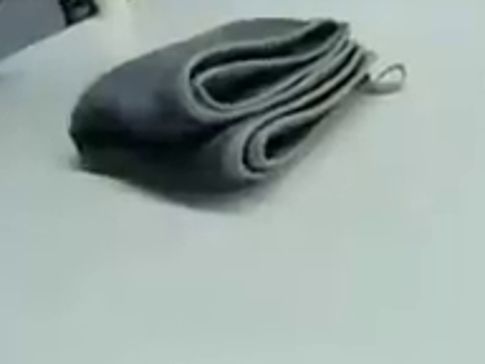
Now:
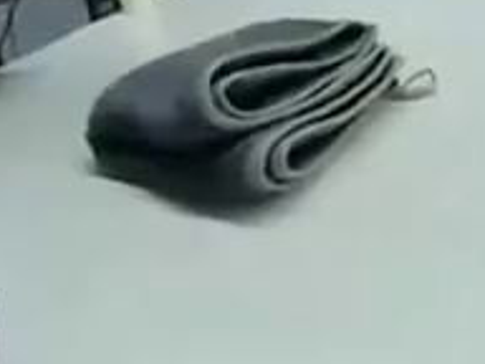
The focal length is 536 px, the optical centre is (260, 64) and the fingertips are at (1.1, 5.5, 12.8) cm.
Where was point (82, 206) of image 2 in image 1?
[65, 200]
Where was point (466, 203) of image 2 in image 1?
[437, 189]
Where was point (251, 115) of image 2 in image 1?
[229, 107]
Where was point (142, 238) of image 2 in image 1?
[126, 231]
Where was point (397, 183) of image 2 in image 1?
[370, 171]
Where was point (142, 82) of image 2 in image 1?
[123, 78]
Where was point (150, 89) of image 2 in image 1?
[131, 85]
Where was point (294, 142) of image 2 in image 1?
[270, 134]
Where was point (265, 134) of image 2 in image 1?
[242, 126]
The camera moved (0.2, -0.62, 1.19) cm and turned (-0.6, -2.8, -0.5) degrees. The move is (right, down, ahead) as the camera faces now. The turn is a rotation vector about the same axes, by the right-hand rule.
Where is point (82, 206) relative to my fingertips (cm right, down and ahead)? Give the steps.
Match in image 1: (65, 200)
Lens distortion: too large to triangulate
Depth by eye ~ 34.2 cm
Right of the camera ~ -12.2 cm
Down from the camera ~ 9.6 cm
From the fingertips = (right, down, depth) - fingertips = (-12.2, 9.6, 34.2) - (1.1, 5.5, 12.8) = (-13.3, 4.1, 21.4) cm
Between the fingers? no
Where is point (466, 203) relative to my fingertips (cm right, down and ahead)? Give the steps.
Match in image 1: (437, 189)
Lens distortion: too large to triangulate
Depth by eye ~ 26.3 cm
Right of the camera ~ 10.9 cm
Down from the camera ~ 7.4 cm
From the fingertips = (right, down, depth) - fingertips = (10.9, 7.4, 26.3) - (1.1, 5.5, 12.8) = (9.8, 1.9, 13.5) cm
Between the fingers? no
